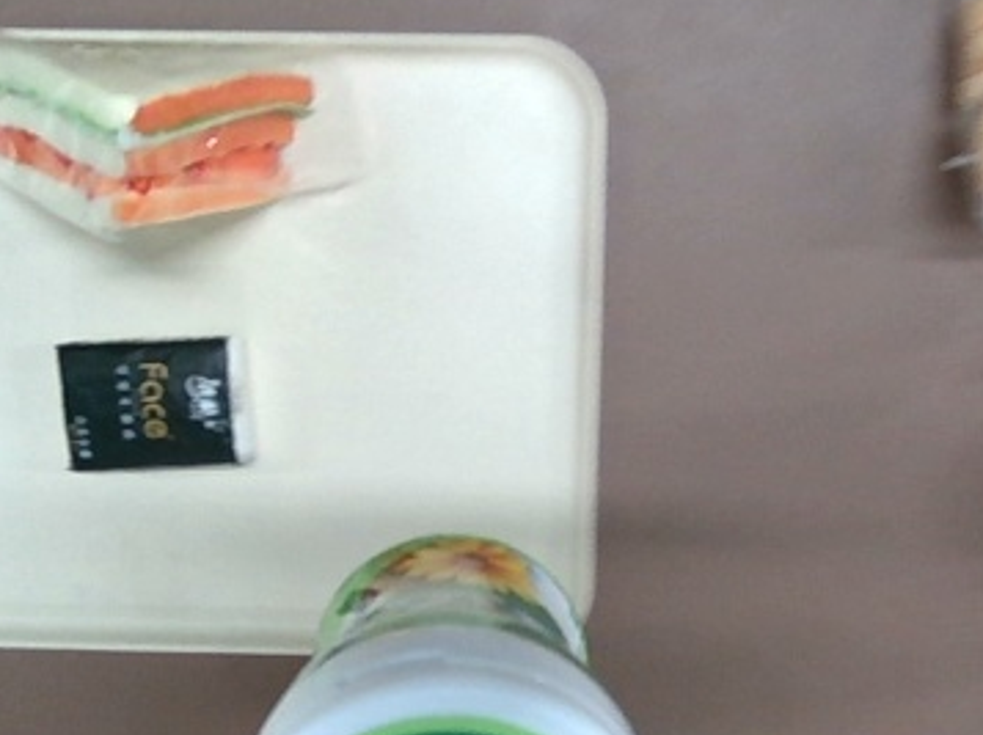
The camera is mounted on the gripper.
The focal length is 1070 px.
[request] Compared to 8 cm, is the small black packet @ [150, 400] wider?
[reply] Nope.
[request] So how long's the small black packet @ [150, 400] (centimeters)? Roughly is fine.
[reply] 7 cm.
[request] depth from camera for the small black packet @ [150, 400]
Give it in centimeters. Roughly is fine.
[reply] 43 cm.
